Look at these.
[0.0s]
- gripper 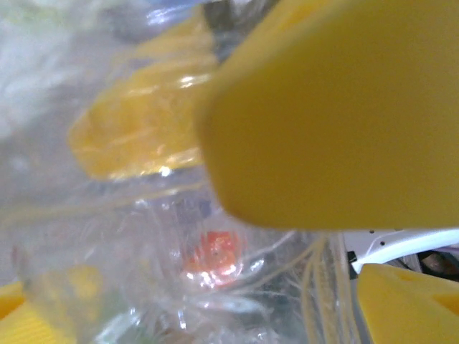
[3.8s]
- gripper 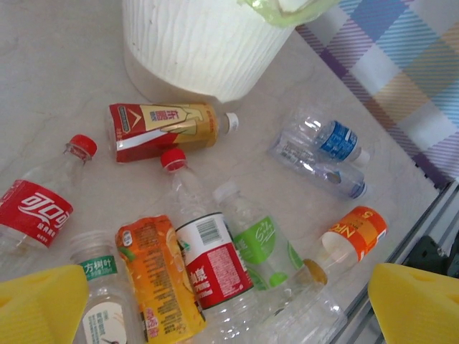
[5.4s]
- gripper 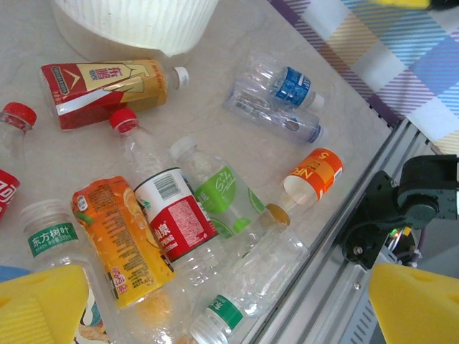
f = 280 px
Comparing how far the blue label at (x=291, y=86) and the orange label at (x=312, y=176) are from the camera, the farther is the blue label.
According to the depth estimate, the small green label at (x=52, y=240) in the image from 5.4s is 26 cm from the camera.
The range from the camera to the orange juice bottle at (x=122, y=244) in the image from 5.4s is 27 cm.
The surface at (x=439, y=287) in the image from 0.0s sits 7 cm from the camera.
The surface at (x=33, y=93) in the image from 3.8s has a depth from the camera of 38 cm.
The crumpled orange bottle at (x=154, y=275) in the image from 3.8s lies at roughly 27 cm from the camera.
